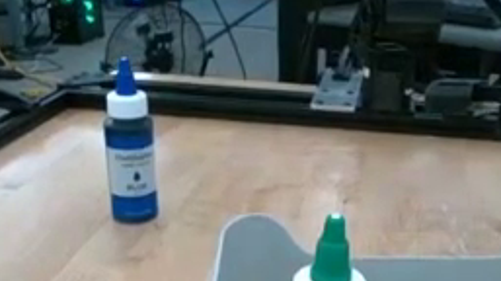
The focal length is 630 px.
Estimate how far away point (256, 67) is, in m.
3.391
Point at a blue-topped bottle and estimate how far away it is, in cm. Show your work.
Location: (131, 149)
Opposite edges: (123, 57), (135, 221)
Span in pixels = sqrt((135 - 123)^2 + (221 - 57)^2) = 164 px
True span: about 11.6 cm
Depth = focal length * true span / span in pixels = 630 * 11.6 / 164 = 44.6 cm
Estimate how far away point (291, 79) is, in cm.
110.8
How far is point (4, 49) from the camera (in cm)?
362.0
